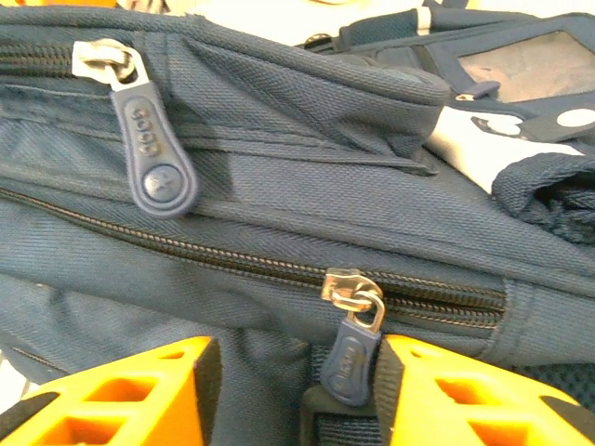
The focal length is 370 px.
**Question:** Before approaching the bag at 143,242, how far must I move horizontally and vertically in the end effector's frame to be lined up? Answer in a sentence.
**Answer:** The in-plane displacement from the gripper axis to the bag at 143,242 amounts to 4.0 centimeters to the left and 2.6 centimeters up.

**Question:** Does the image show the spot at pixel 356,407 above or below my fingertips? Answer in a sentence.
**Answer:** The spot at pixel 356,407 appears below the fingertips in the image.

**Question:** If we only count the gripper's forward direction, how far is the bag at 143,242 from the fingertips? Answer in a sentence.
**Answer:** The forward offset of the bag at 143,242 from the gripper's fingertips along the gripper's axis is 1.2 centimeters.

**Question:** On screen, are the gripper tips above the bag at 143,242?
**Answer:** No.

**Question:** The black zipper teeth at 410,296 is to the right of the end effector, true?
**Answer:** Yes.

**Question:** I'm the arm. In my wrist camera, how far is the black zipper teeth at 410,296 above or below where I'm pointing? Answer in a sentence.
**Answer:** In the gripper frame, the black zipper teeth at 410,296's up/down displacement from the approach line is 1.7 centimeters up.

